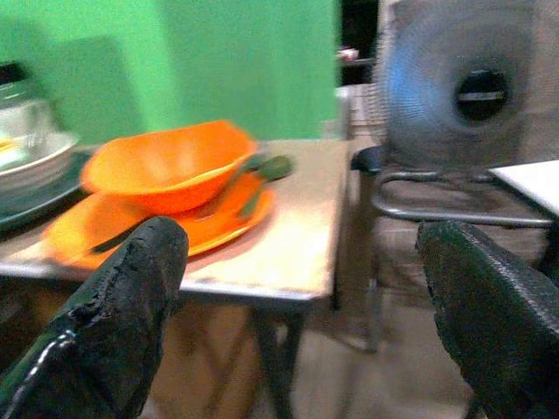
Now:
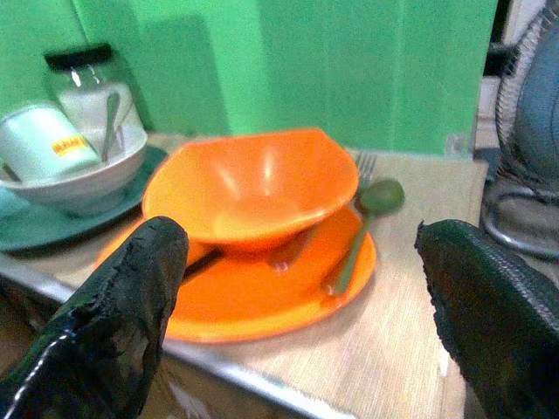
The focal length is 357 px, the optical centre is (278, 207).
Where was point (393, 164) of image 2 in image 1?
[285, 148]
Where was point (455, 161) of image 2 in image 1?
[328, 140]
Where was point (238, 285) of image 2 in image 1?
hidden
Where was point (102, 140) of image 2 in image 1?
[27, 145]
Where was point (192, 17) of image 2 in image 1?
[103, 39]
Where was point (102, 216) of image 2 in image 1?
[39, 205]
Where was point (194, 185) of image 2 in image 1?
[124, 169]
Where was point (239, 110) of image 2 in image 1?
[154, 117]
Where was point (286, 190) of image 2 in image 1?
[202, 170]
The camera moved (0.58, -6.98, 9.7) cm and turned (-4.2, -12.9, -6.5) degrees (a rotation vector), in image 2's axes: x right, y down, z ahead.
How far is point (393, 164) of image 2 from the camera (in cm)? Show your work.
In image 1: (285, 148)
Lens distortion: small
Corrected for the turn = (285, 148) rotated by (4.2, 12.9, 6.5) degrees = (376, 124)
Disparity in y = 124 - 164 = -40 px
Pixels from centre = 124 - 207 = -83 px
Depth = (focal length · move down - pixels from centre · move ahead) / disparity = (357 · (-6.98) - (-83) · 9.7) / (-40) = (-2491.86 - (-805.1)) / (-40) = -1686.76 / (-40) = 42.2 cm
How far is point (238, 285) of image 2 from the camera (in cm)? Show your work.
In image 1: hidden, so can't triangulate
Depth ≈ 27.4 cm
